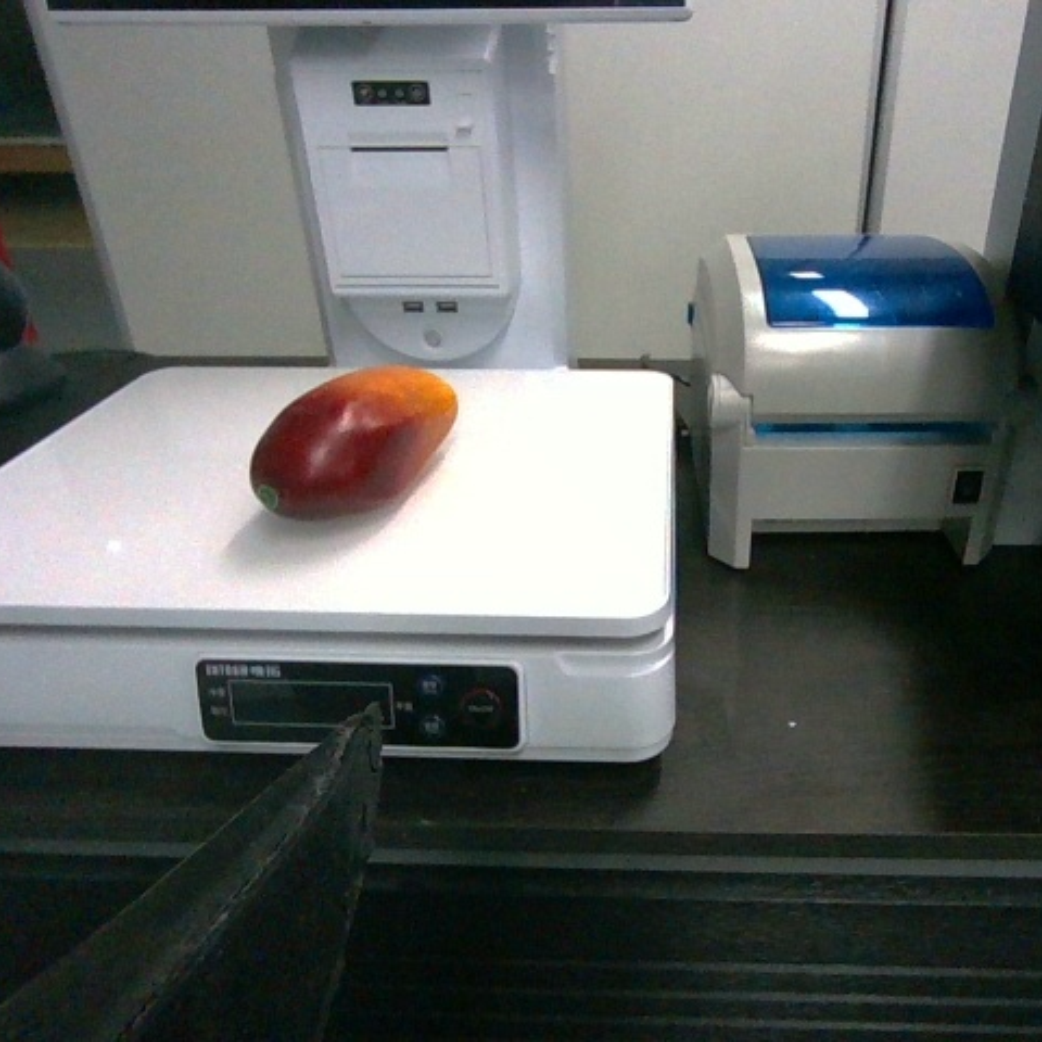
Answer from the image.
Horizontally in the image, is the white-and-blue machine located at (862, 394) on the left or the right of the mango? right
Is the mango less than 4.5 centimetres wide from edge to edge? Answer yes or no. no
